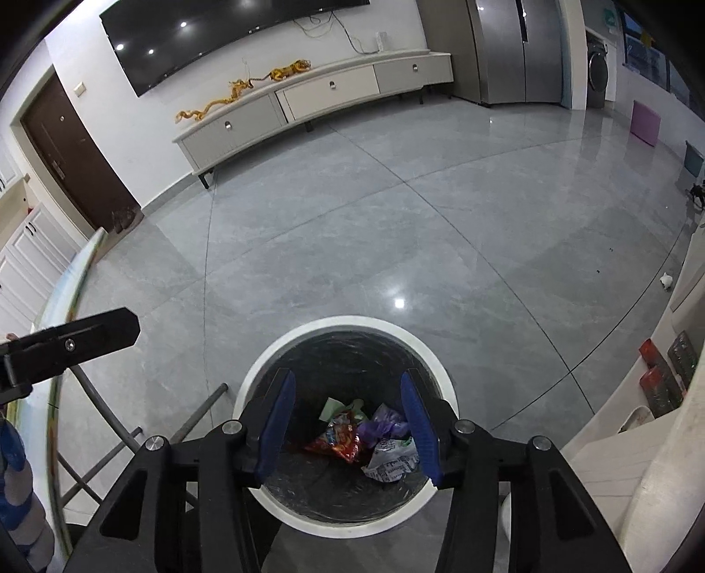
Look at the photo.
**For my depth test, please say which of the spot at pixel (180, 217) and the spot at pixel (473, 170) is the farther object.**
the spot at pixel (180, 217)

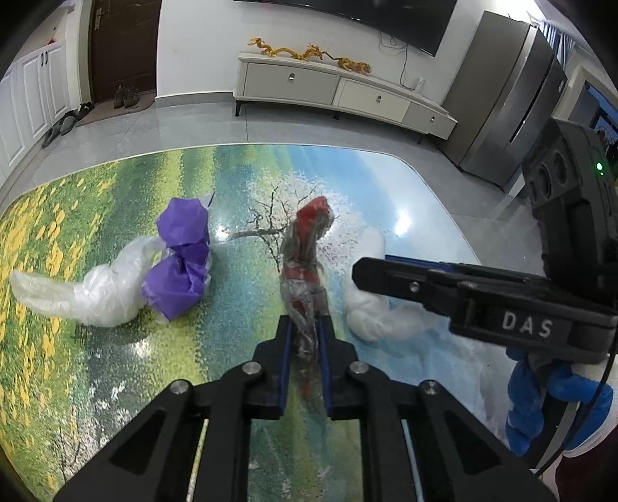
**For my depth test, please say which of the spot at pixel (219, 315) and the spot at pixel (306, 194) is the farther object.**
the spot at pixel (306, 194)

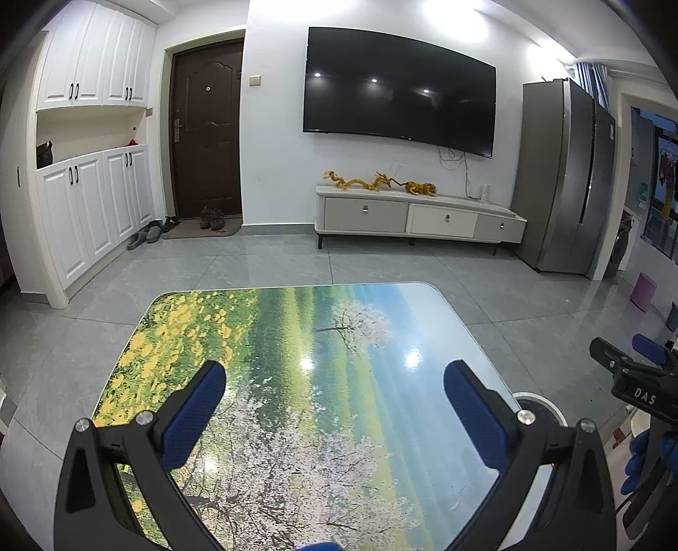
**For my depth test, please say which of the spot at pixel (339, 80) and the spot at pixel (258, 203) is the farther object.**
the spot at pixel (258, 203)

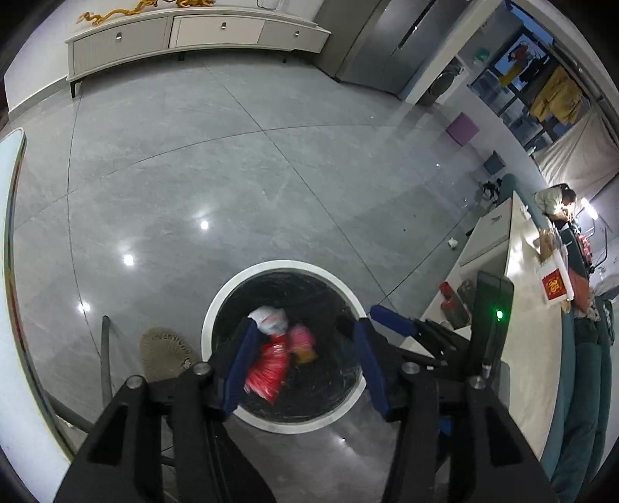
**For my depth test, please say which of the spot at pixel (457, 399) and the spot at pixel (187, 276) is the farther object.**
the spot at pixel (187, 276)

